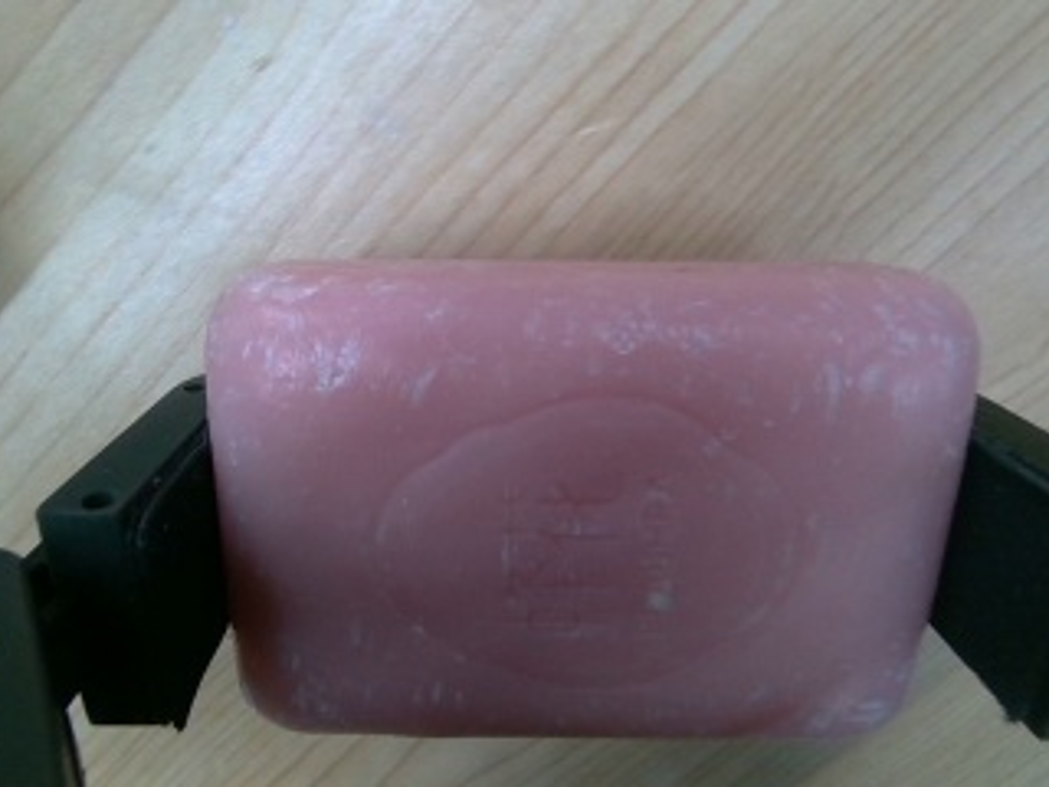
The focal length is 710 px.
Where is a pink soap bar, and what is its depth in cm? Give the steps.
Position in the image: (588, 470)
Edge pixels: (221, 498), (952, 498)
Apparent size = 952 − 221 = 731 px
True size ≈ 6.8 cm
Depth = focal length × true size / apparent size = 710 × 6.8 / 731 = 6.6 cm
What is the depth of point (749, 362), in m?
0.060
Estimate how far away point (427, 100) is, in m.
0.097
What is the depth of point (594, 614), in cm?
6.7
